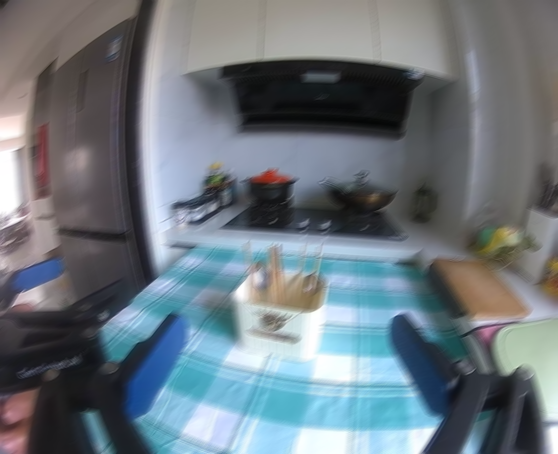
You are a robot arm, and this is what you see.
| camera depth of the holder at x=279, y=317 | 399 millimeters |
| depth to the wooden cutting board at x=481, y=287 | 483 millimeters |
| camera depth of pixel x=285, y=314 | 395 millimeters |
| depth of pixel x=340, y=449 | 236 millimeters |
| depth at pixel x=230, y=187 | 1403 millimeters |
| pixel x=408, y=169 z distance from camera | 1249 millimeters |
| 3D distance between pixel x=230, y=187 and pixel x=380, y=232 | 871 millimeters |
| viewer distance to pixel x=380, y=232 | 974 millimeters |
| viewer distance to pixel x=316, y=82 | 1038 millimeters |
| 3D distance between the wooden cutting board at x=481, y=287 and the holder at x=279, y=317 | 558 millimeters |
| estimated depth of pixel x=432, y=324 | 486 millimeters |
